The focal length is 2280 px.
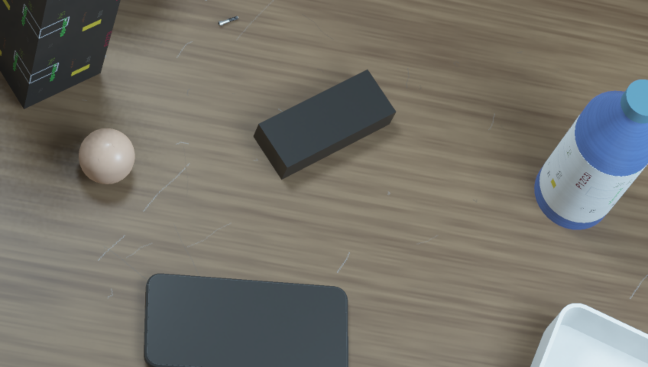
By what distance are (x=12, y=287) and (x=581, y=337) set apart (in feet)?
1.456

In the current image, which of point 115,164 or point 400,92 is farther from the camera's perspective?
point 400,92

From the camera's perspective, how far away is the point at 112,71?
5.896 feet

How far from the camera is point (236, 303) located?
5.677ft

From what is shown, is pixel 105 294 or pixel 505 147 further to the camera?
pixel 505 147

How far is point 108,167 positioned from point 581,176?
36.2 cm

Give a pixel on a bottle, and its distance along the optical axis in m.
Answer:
(596, 159), 1.720 m

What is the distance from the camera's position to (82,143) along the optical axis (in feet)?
5.702

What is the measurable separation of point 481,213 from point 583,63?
6.71 inches

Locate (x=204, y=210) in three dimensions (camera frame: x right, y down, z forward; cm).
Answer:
(-9.3, 2.1, 176.5)

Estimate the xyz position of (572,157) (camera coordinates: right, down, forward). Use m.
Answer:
(0.191, -0.020, 1.747)

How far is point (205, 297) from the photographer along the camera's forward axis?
5.666 ft

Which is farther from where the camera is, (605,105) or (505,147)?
(505,147)

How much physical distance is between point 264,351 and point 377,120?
21.3 centimetres

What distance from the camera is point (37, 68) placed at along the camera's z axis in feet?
5.606

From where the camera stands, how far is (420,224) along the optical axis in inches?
70.84

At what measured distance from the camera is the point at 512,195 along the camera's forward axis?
182.7 cm

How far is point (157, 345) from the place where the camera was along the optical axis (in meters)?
1.703

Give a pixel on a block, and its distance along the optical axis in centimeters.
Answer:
(324, 124), 179.1 centimeters
